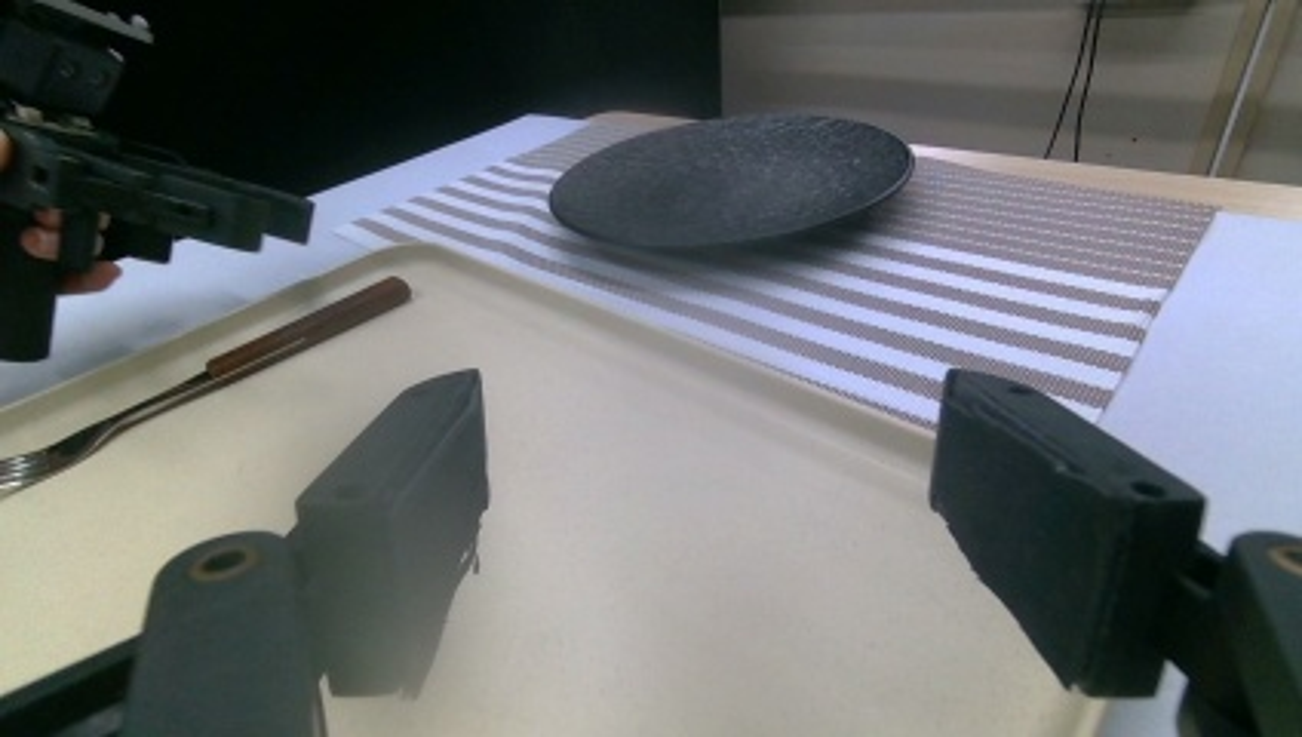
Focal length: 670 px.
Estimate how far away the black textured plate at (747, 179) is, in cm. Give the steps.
Actual span: about 20.0 cm
Opposite edges: (550, 198), (914, 165)
Apparent span = sqrt((914 - 550)^2 + (198 - 165)^2) = 365 px
Distance from the camera = focal length * actual span / apparent span = 670 * 20.0 / 365 = 36.7 cm
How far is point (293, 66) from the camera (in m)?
0.73
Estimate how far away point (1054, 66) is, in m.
1.25
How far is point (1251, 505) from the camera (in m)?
0.18
